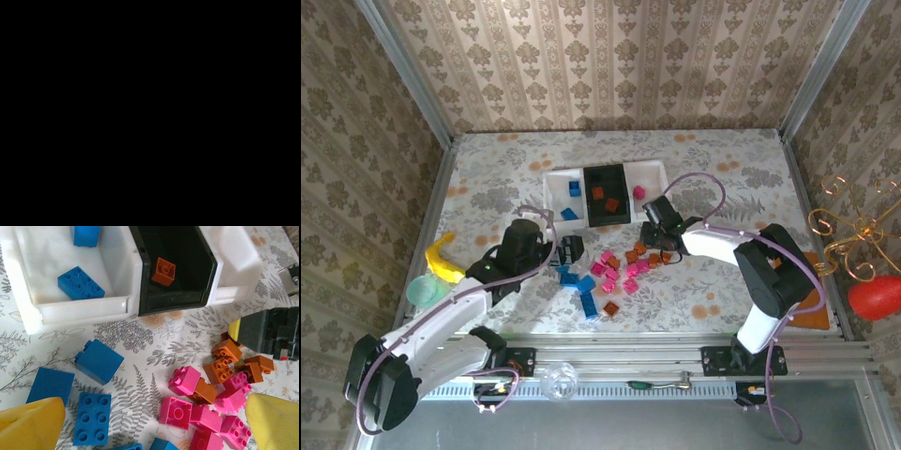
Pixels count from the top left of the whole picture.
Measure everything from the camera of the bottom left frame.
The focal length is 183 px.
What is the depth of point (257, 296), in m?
0.41
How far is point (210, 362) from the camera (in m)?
0.29
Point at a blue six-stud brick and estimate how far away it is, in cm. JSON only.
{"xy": [91, 418], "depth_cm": 17.8}
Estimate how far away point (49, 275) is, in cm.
22.9
